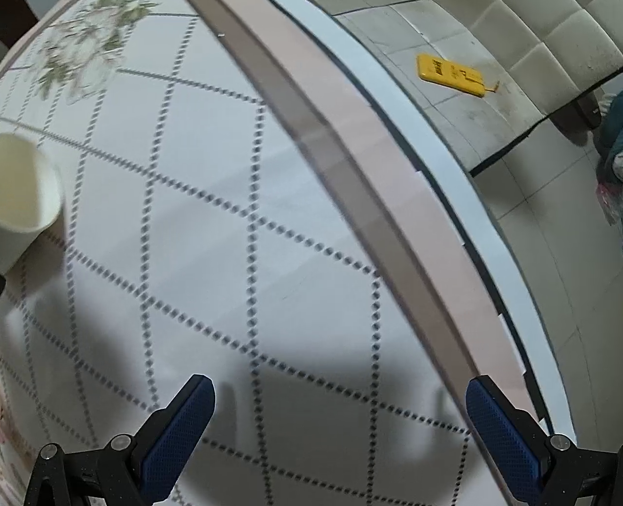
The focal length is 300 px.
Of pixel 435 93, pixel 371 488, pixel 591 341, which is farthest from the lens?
pixel 591 341

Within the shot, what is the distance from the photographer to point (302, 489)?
126 millimetres

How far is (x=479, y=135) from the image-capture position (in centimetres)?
45.8

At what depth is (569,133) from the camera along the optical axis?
0.934m

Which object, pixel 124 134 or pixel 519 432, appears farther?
pixel 124 134

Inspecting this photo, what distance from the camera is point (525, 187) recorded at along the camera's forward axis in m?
0.901

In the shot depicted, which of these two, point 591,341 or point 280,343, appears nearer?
point 280,343

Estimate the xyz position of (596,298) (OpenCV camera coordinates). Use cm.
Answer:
(126.4, 15.1, 87.7)

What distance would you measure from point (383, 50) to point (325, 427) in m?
0.609

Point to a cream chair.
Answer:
(538,23)

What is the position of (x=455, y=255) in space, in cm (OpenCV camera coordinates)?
(7.1, 0.0, 13.8)

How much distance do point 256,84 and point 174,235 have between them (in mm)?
90

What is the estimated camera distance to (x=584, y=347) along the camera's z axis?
0.859m

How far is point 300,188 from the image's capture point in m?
0.140

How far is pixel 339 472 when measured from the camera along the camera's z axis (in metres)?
0.127

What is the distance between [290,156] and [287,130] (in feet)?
0.050

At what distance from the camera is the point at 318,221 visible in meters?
0.139

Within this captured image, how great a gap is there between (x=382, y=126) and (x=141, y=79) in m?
0.152
